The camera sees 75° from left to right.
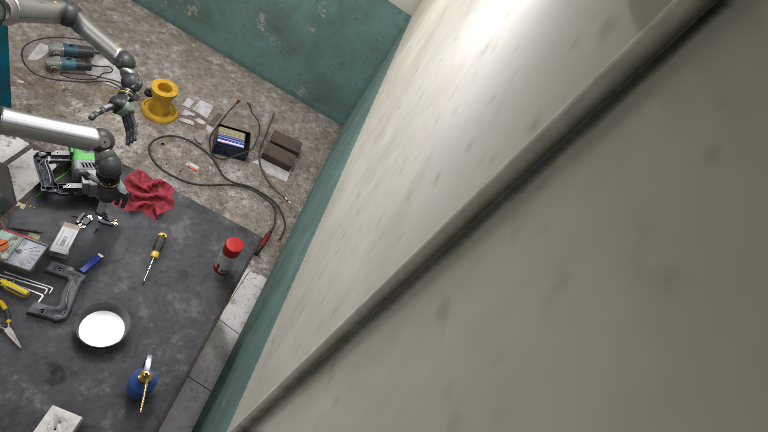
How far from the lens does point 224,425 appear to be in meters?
1.329

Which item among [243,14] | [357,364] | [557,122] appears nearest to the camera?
[557,122]

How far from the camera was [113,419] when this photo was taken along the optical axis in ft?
4.755

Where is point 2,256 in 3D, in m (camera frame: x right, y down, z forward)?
(-1.148, 0.122, 1.508)

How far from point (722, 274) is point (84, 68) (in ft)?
10.966

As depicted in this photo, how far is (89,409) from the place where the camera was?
1.435m

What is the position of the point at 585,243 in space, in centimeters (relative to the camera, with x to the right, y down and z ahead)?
(12.7, 1.7, 31.6)

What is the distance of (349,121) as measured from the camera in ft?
10.786

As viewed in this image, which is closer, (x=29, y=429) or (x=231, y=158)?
(x=29, y=429)

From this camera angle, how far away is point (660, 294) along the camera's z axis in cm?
24.2

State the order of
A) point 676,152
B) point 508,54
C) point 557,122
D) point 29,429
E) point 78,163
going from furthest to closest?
1. point 78,163
2. point 29,429
3. point 508,54
4. point 557,122
5. point 676,152

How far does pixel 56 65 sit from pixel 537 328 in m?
3.216

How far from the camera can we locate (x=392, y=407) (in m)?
0.450

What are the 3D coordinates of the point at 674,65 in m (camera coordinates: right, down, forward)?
(0.190, -0.099, 0.328)

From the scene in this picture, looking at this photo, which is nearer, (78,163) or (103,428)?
(103,428)

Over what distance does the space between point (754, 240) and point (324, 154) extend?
10.957ft

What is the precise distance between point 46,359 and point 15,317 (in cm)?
15.9

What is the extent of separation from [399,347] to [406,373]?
49 mm

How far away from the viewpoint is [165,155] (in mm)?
2832

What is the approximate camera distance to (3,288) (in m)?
1.500

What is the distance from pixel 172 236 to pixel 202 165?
3.784 ft

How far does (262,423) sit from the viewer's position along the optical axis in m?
0.918
